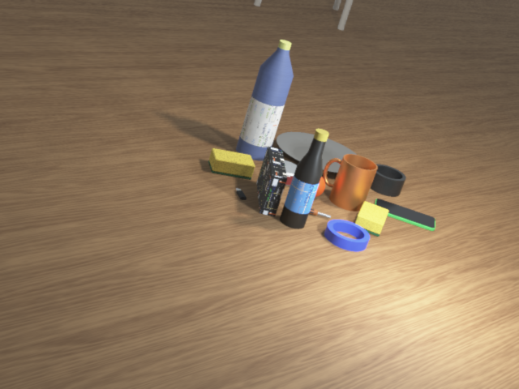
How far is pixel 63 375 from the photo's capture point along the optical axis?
53.84 inches

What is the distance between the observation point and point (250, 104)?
2307 millimetres

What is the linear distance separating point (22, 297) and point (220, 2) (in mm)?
2490

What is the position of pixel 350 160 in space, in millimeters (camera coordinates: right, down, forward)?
(228, -84, 2255)

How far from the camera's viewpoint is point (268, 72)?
2.25m

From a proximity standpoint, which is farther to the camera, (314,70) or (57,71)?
(314,70)

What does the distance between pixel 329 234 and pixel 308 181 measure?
136 mm

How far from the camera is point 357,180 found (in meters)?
2.19

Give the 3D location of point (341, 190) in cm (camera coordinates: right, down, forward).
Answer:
(20.1, -0.9, 221.0)

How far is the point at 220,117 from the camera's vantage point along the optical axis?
255.9 cm

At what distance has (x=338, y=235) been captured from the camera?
2022 mm

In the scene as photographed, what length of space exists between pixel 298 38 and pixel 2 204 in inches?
80.71

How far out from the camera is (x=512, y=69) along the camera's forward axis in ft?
13.86

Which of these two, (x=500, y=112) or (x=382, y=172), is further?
(x=500, y=112)

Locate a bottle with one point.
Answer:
(304, 184)

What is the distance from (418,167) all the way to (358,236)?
0.63 metres

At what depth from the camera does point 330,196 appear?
2.25 meters
